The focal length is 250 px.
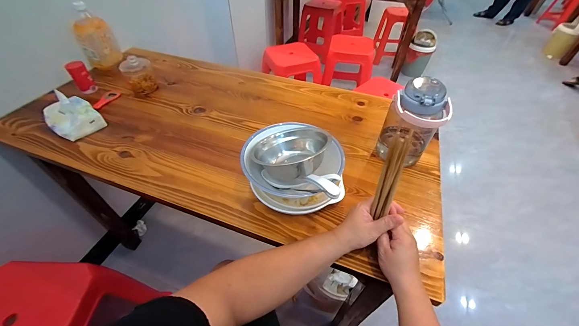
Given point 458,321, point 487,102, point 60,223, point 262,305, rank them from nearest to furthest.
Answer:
point 262,305 → point 60,223 → point 458,321 → point 487,102

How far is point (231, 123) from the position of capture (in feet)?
2.364

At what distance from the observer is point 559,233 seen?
129.8cm

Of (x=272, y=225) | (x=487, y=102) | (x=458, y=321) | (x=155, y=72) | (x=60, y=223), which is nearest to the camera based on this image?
(x=272, y=225)

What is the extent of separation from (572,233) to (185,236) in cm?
194.6

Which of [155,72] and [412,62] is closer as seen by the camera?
[155,72]

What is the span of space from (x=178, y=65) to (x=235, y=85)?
0.819 feet

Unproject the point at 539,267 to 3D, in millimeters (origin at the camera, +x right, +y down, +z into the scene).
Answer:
(1177, 493, 1191)

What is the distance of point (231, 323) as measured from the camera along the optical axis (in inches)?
14.27

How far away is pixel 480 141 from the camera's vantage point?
1776mm

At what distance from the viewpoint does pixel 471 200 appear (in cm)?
147.6

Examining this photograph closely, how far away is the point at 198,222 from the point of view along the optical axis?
123.6 cm

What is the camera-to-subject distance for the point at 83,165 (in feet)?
1.891

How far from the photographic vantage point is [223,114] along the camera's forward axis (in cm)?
74.1

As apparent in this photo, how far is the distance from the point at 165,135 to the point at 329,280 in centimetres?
71.9

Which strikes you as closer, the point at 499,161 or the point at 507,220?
the point at 507,220

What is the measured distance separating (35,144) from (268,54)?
126.4 cm

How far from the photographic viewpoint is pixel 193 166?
23.72 inches

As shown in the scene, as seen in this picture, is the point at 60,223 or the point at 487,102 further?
the point at 487,102

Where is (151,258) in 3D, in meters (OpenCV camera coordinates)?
(-0.658, 0.455, 1.206)

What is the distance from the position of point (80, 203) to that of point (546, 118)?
296.0 cm

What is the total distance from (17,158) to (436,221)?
98.8 cm

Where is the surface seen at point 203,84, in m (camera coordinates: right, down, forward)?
(-0.289, -0.264, 0.854)
